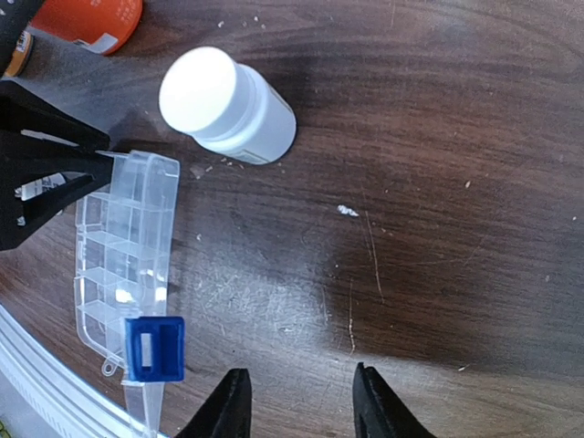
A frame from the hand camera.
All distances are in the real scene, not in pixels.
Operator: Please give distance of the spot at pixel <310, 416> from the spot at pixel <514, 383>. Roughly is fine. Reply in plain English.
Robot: It's about 11 cm.
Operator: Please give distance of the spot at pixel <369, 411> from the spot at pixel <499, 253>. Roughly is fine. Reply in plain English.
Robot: It's about 9 cm.
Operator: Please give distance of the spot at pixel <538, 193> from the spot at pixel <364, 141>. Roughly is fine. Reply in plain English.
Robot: It's about 8 cm.
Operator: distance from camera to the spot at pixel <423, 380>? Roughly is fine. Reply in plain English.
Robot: Around 12 cm.
